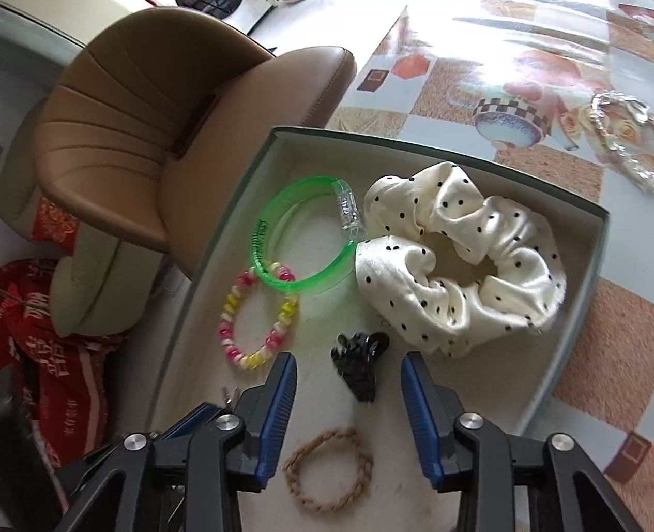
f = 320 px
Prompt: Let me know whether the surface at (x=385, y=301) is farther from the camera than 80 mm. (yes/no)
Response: Yes.

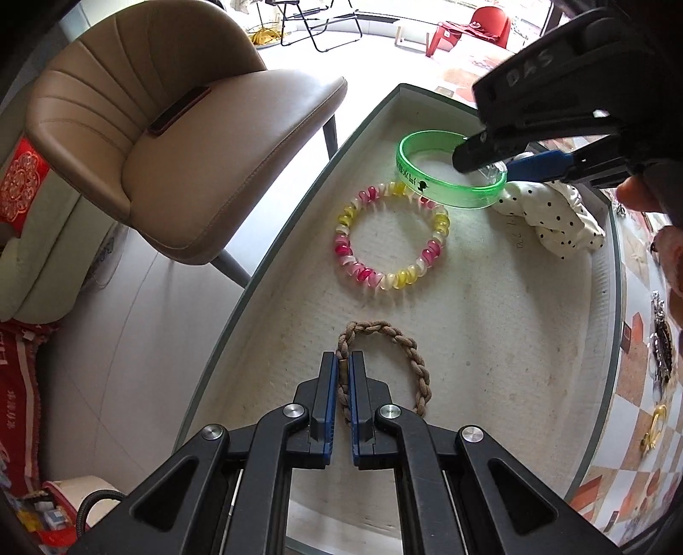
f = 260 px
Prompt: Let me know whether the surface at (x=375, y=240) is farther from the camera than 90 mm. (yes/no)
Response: Yes.

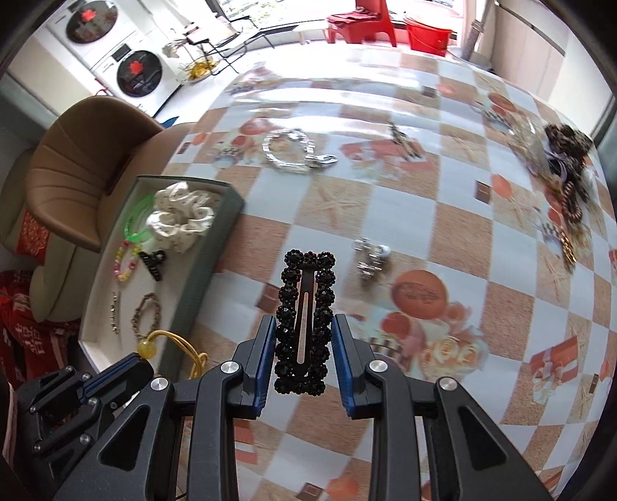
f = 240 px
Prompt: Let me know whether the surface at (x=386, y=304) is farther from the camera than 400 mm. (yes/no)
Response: No.

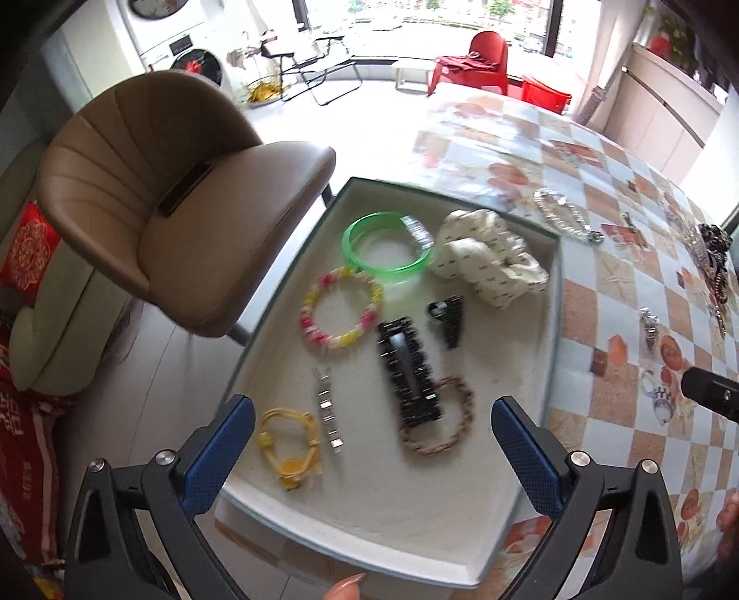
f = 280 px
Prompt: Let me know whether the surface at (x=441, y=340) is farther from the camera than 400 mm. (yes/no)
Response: No.

